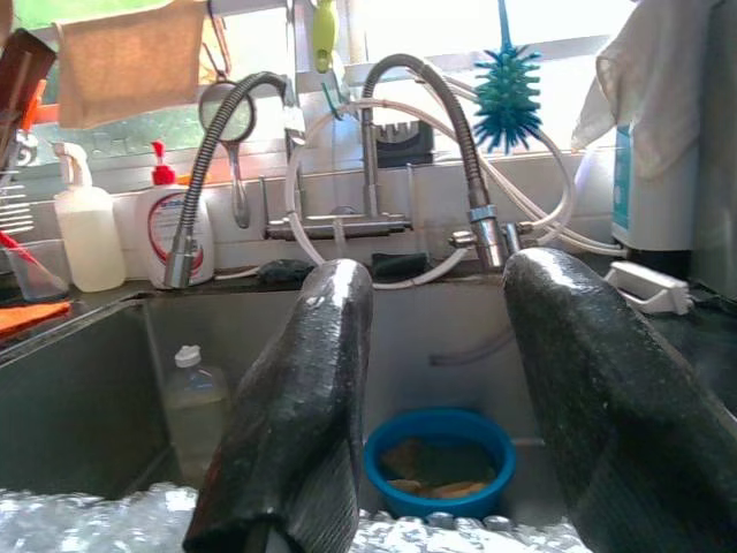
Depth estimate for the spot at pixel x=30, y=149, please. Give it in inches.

25.7 inches

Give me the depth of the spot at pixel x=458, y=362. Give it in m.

0.565 metres

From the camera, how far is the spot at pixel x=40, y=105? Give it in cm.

64.4 centimetres

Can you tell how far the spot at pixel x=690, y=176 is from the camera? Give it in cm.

39.7 centimetres

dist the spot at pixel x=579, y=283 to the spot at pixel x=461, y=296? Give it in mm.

480 millimetres

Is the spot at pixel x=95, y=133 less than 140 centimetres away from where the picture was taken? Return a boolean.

true

